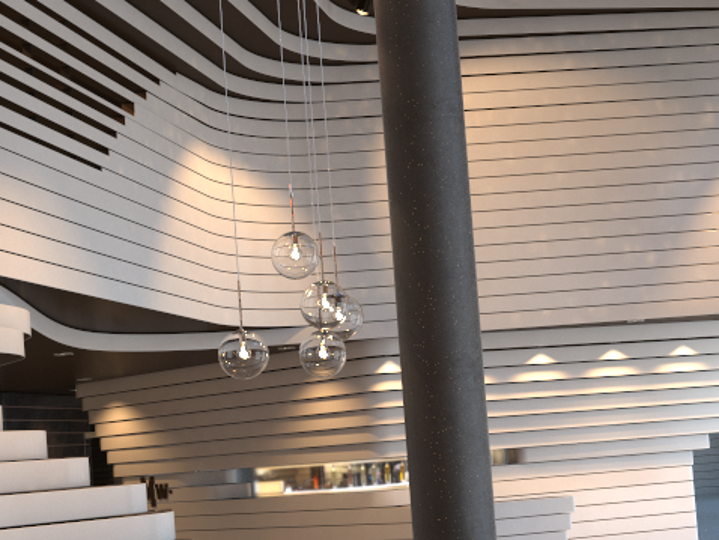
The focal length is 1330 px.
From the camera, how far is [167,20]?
1192cm

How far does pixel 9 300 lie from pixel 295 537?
6.44 metres

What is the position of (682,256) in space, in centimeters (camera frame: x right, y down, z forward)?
(341, -15, 1387)

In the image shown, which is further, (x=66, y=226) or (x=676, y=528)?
(x=676, y=528)

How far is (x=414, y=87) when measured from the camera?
5984mm

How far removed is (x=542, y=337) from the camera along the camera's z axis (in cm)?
1427

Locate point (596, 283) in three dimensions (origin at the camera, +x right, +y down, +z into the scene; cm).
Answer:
(249, 14, 1385)

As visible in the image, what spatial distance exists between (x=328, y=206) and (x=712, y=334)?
4.53 m

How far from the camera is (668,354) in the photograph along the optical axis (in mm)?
14720

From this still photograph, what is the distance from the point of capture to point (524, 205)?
45.9 ft

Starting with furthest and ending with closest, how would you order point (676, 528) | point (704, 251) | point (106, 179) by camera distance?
point (676, 528), point (704, 251), point (106, 179)

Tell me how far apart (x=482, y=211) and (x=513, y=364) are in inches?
68.0

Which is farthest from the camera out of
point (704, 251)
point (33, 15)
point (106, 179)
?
point (704, 251)

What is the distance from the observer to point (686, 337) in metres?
14.7

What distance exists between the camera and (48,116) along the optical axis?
1008 cm

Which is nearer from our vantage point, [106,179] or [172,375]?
[106,179]

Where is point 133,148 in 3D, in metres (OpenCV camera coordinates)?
(-1.91, -1.02, 11.54)

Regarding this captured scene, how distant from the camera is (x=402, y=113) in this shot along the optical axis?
19.7 feet

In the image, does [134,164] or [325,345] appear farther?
[134,164]

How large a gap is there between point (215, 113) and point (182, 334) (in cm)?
225

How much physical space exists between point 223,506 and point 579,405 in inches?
178

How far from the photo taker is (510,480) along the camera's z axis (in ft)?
49.3

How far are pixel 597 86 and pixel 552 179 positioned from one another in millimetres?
1111
